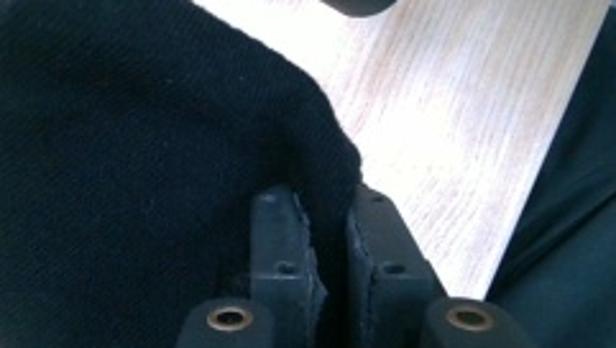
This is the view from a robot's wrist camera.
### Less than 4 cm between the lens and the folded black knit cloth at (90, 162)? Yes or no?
No.

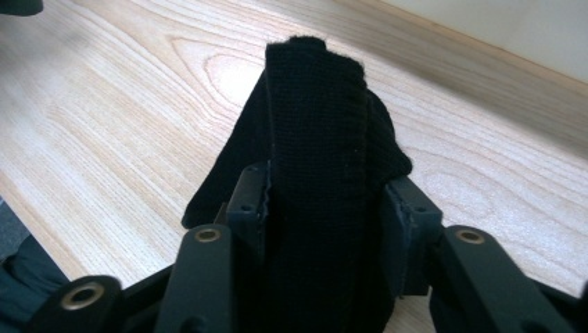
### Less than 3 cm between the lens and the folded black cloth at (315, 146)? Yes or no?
No.

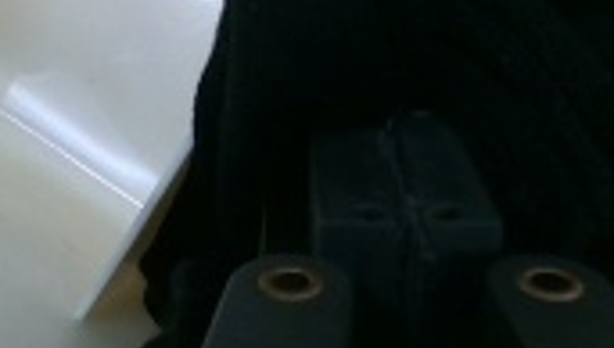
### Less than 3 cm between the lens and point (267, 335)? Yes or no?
No.

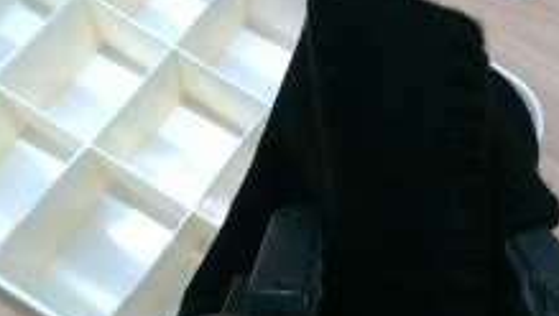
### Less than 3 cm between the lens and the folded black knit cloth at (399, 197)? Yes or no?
No.

